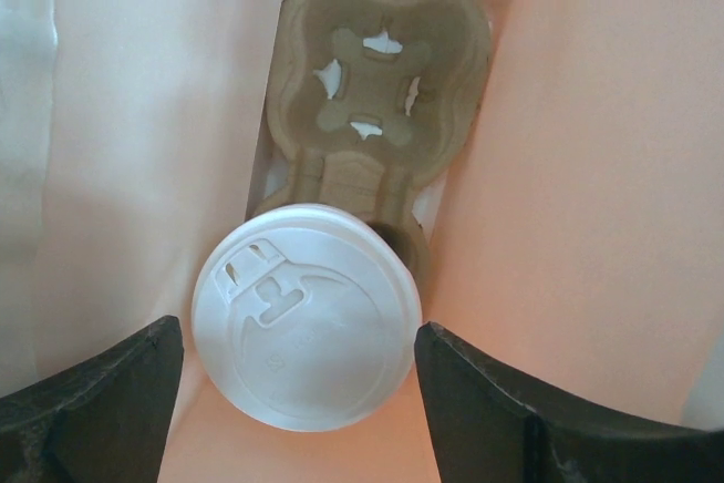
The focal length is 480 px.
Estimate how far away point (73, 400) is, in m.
0.082
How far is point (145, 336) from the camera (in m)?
0.122
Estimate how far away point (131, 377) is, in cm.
10.5
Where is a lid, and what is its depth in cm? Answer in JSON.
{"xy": [308, 302], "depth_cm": 13.9}
